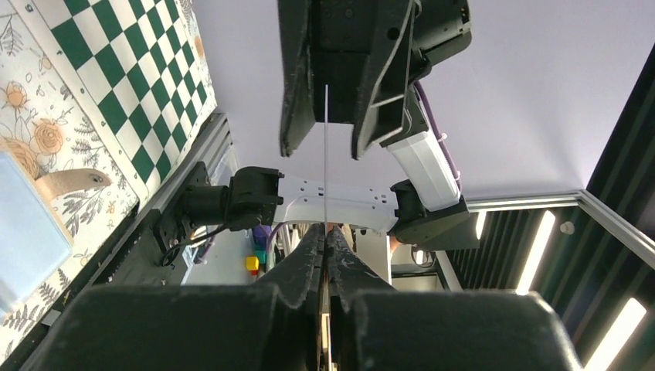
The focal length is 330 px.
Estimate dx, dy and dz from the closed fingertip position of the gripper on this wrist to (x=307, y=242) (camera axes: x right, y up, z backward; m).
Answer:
(-0.005, 0.000, 0.032)

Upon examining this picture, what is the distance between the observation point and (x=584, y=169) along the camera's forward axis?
86.1 cm

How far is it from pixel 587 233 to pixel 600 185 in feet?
1.797

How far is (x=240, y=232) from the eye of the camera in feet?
2.686

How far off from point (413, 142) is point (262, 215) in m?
0.239

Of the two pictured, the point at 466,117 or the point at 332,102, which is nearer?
the point at 332,102

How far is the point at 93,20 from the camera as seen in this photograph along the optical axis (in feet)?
1.125

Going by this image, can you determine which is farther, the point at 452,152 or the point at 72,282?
the point at 452,152

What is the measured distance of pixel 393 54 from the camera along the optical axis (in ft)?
0.652

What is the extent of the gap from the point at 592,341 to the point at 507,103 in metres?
2.994

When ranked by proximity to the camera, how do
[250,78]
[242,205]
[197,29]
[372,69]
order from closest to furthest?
[372,69], [242,205], [197,29], [250,78]

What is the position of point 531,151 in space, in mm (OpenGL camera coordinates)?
(507, 95, -824)

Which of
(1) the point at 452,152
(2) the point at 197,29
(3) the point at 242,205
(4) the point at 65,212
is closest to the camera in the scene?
(4) the point at 65,212

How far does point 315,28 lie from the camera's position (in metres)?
0.223

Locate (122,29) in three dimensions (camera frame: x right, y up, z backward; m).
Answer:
(-0.247, 0.190, -0.392)

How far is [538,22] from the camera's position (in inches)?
25.58

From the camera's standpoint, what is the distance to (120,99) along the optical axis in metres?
0.380

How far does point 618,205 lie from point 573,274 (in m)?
0.898

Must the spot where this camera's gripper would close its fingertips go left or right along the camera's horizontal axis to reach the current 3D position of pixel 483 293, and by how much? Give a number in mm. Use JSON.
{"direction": "right", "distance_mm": 18}

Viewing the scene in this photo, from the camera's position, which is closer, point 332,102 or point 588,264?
point 332,102

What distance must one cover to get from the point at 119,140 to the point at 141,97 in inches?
3.16

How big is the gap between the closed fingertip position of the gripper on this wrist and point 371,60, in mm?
106

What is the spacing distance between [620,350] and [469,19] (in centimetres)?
329.3

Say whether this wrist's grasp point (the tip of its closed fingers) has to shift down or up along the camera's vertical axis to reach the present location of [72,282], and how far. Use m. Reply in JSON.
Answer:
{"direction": "down", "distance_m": 0.066}

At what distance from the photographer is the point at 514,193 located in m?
0.900

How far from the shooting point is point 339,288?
77mm

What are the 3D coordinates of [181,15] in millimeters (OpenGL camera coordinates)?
(-255, 299, -566)
